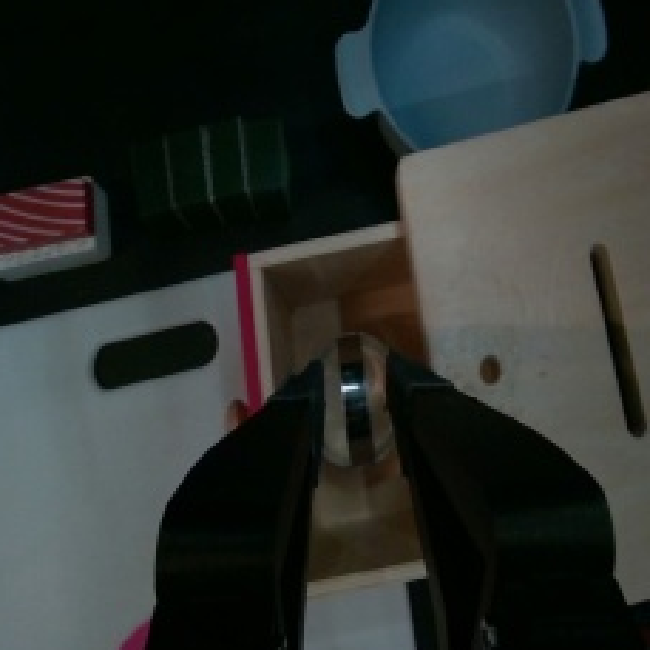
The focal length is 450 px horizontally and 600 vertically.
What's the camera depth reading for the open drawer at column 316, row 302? The open drawer at column 316, row 302 sits about 283 millimeters away.
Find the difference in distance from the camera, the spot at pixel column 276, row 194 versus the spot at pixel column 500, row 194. I'd say 79 millimeters.
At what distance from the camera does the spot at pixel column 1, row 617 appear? It's about 274 millimeters away.
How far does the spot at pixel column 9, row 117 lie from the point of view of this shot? It's roughly 317 millimeters from the lens.
